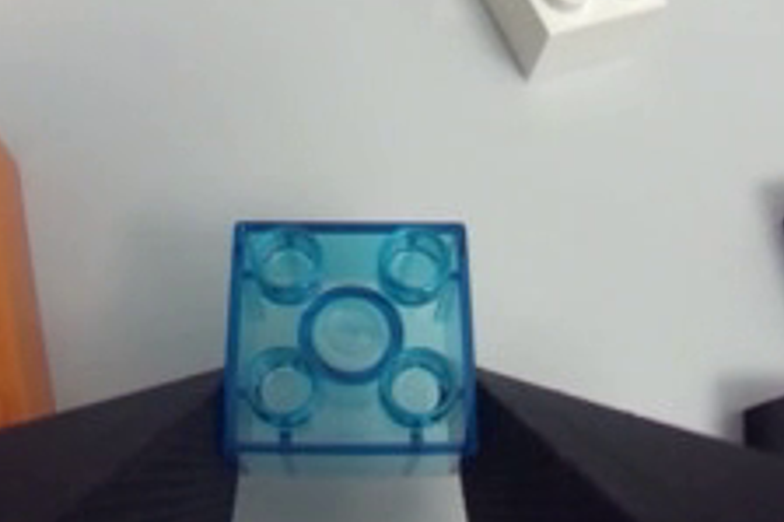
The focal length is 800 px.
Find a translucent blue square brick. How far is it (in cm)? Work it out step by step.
Pixel: (348, 380)
Edge pixels: (230, 346), (472, 351)
Size in pixels = √((472 - 230)² + (351 - 346)²) = 242 px
Physical size ≈ 3.3 cm
Distance = focal length · physical size / size in pixels = 800 · 3.3 / 242 = 10.9 cm
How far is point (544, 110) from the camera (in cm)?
17.1
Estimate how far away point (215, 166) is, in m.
0.160
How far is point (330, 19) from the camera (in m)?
0.177
